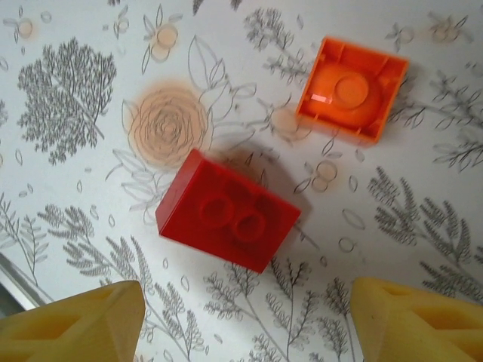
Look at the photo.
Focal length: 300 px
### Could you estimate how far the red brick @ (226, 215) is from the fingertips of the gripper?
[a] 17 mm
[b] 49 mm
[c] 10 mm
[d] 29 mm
[d]

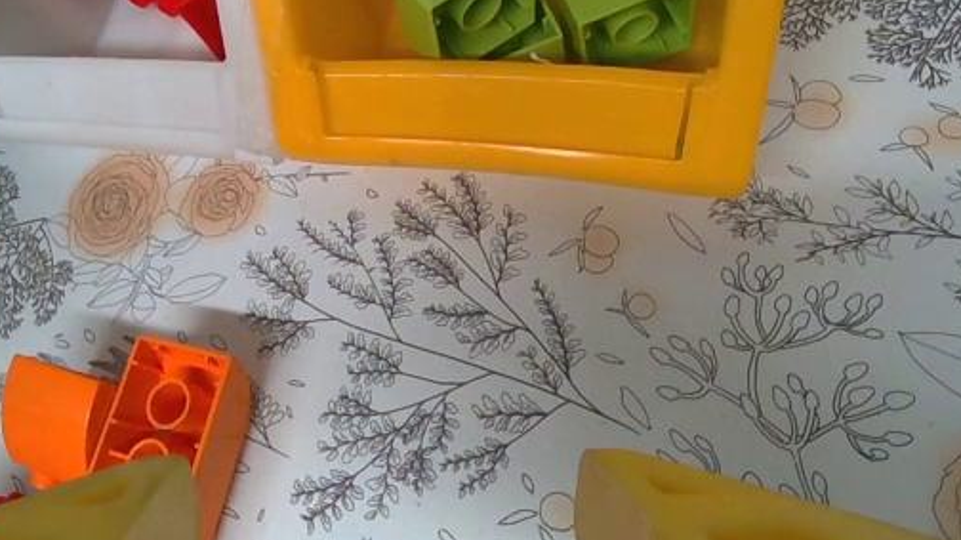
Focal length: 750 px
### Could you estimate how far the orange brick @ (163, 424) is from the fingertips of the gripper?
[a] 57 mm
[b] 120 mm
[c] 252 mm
[b]

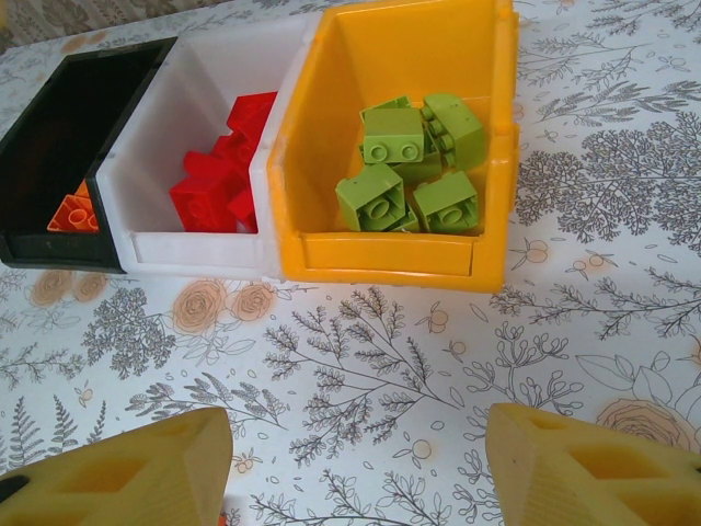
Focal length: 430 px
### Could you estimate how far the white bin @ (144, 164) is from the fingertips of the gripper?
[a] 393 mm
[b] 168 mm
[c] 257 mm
[c]

